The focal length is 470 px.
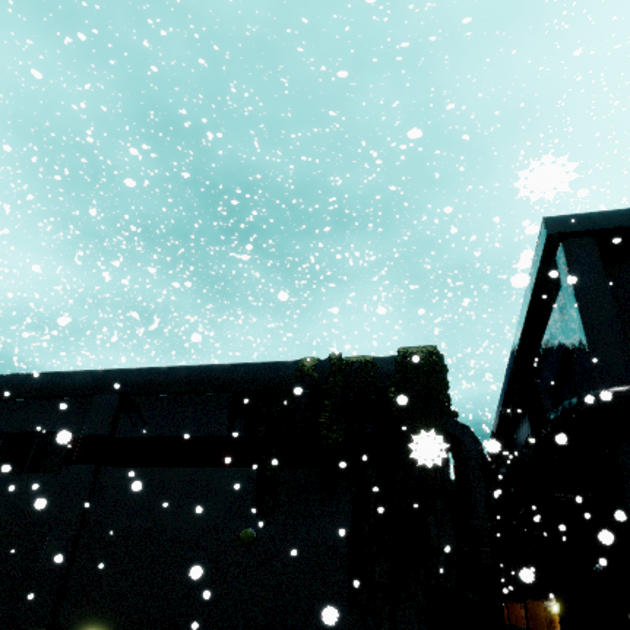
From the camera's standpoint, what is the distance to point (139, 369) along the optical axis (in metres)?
16.7

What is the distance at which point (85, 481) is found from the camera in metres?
14.8

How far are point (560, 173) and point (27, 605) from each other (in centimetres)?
1713

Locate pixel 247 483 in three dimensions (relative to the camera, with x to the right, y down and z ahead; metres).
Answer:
(-1.99, 5.01, 13.74)

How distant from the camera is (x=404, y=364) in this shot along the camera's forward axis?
14.3 m

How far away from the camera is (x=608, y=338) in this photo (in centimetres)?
1330

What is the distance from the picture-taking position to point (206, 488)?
549 inches

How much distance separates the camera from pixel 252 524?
1308 cm

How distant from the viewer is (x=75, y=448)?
15.8 metres

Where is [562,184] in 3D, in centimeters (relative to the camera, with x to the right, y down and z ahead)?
(74, -39, 140)

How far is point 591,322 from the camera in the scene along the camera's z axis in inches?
539

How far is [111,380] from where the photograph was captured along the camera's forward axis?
54.8 feet

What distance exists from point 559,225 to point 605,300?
9.61 feet

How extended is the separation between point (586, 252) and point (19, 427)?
20357mm

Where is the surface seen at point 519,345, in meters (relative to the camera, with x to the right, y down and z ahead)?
(9.50, 1.46, 21.53)
